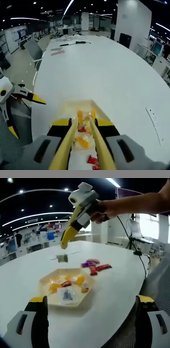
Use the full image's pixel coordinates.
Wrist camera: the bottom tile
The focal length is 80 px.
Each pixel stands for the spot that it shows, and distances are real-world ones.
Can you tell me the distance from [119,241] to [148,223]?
2.21 m

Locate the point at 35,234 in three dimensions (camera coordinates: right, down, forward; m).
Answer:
(-4.056, -2.348, 4.837)

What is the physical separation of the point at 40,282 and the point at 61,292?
10.8 centimetres

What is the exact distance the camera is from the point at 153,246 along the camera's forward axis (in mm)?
2640

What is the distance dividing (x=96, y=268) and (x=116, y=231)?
14.637ft

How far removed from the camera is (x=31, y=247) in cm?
251.1

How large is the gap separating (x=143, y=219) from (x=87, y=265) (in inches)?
178.86

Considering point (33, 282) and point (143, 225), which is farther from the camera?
point (143, 225)

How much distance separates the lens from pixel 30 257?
2.242 feet

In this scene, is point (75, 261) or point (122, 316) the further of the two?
point (75, 261)

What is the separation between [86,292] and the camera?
0.24m

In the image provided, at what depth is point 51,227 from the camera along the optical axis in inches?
201.63

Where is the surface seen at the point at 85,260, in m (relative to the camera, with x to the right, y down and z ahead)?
(0.004, -0.018, 0.511)

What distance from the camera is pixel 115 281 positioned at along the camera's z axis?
0.946 feet

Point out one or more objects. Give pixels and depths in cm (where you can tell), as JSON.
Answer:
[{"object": "large white oval counter", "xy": [124, 284], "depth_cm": 26.1}, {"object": "small wrapped candy", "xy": [62, 258]}]

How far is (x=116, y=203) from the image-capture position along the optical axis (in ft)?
0.53

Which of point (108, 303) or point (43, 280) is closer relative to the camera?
point (108, 303)

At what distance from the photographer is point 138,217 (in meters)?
2.68
